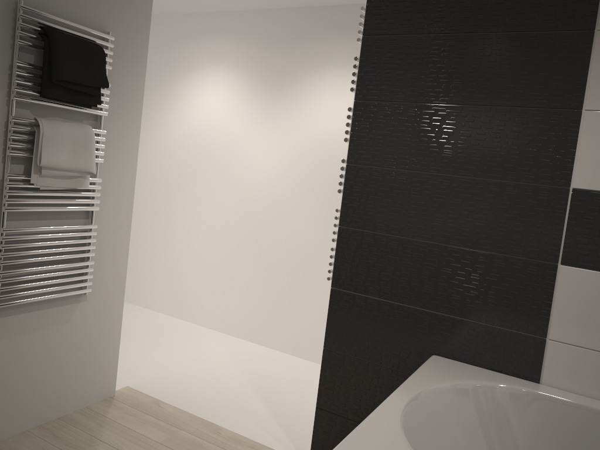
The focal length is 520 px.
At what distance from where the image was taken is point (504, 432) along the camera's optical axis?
1.83m

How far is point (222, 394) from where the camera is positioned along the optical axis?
10.0 ft

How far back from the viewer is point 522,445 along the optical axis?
182 cm

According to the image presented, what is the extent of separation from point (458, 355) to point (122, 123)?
1.94 m

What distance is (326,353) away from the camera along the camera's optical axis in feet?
7.73

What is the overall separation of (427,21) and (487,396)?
57.7 inches

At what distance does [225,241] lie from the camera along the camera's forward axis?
4118mm

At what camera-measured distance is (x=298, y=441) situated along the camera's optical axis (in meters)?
2.63

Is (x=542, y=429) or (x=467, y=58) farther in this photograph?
(x=467, y=58)

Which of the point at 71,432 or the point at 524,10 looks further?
the point at 71,432

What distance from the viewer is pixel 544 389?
1869mm

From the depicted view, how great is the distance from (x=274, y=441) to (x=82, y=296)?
3.94ft

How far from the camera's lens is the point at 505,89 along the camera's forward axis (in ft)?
6.49

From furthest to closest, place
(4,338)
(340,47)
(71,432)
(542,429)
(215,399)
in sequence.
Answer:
(340,47)
(215,399)
(71,432)
(4,338)
(542,429)

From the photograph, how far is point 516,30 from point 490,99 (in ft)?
0.88

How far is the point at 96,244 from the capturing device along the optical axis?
103 inches

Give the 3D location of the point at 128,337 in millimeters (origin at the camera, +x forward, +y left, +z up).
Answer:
(3790, 1251, -948)

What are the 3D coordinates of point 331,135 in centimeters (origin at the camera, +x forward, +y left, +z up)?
(366, -22, 51)

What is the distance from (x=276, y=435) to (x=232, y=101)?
2483 mm

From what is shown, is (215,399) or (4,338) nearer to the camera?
(4,338)

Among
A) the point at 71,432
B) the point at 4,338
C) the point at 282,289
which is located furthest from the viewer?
the point at 282,289

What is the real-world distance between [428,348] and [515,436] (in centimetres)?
44

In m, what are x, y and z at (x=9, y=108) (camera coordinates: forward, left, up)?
(2.13, 1.19, 0.41)
